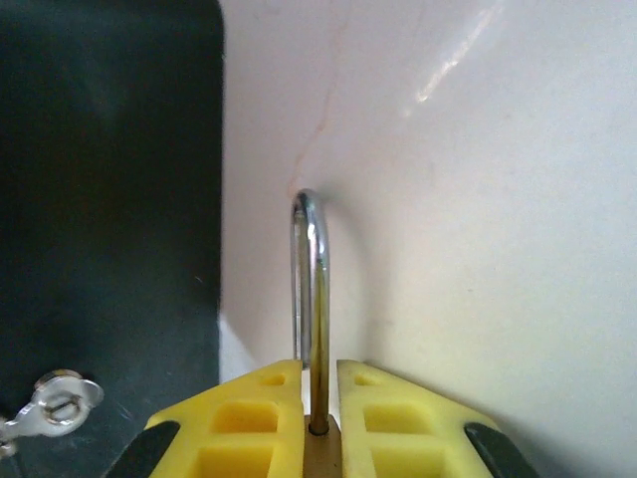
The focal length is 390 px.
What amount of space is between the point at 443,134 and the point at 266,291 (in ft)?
0.25

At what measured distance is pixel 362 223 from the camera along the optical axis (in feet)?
0.27

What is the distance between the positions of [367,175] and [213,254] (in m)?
0.08

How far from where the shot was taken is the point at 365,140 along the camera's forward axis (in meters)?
0.08

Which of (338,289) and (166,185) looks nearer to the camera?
(338,289)

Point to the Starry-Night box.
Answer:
(110,200)

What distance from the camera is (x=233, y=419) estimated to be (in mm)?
73

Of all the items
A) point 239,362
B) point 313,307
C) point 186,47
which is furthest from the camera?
point 239,362

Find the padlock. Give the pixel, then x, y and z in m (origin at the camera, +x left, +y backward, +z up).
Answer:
(312,300), at (0.001, -0.081, -0.013)

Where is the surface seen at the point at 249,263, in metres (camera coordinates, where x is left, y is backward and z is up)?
(0.022, -0.126, -0.008)

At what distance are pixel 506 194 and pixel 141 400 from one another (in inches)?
5.74

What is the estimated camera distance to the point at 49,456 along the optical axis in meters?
0.13

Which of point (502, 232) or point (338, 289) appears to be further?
point (338, 289)

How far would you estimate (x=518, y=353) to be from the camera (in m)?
0.06

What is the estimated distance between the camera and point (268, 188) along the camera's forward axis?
0.355 feet

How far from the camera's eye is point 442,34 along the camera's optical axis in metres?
0.06

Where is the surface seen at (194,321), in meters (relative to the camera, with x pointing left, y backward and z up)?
(0.046, -0.147, -0.031)

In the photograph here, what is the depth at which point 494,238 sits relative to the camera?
6.2 cm
